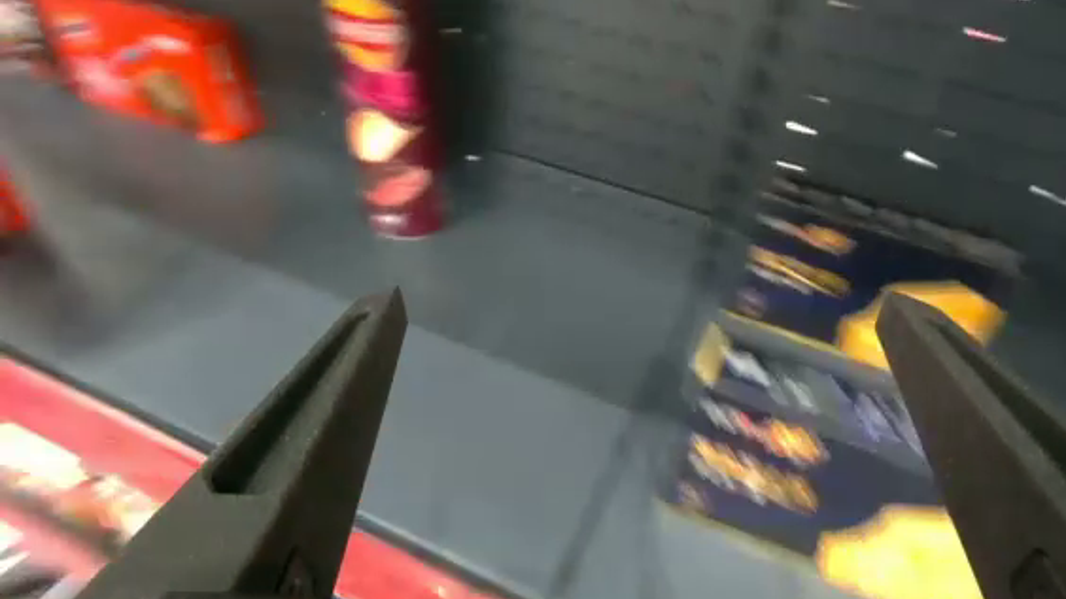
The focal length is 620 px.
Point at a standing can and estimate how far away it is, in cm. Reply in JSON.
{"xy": [388, 112], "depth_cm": 41.1}
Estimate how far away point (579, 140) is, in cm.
47.0
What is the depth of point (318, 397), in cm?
9.2
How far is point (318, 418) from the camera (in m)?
0.088
